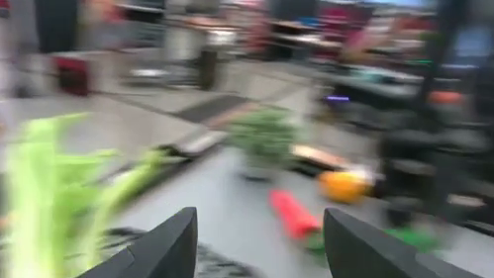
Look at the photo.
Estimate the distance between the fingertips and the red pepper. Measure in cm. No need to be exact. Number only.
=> 38
